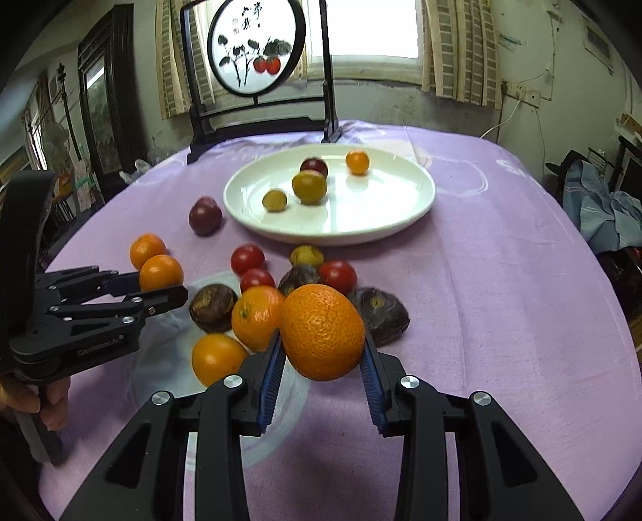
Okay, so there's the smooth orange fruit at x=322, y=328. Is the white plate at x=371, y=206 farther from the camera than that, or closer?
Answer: Farther
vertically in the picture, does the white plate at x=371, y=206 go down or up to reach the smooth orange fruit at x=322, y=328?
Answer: Down
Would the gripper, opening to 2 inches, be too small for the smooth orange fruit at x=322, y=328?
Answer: No
